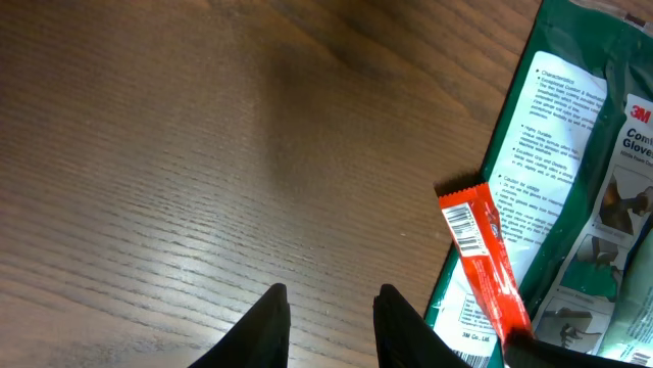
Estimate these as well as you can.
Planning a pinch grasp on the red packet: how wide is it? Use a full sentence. The width across the red packet works out to 0.026 m.
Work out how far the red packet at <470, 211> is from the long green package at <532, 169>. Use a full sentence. The direct distance between the red packet at <470, 211> and the long green package at <532, 169> works out to 0.049 m.
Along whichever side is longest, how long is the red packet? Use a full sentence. Judging from the image, the red packet is about 0.094 m long.
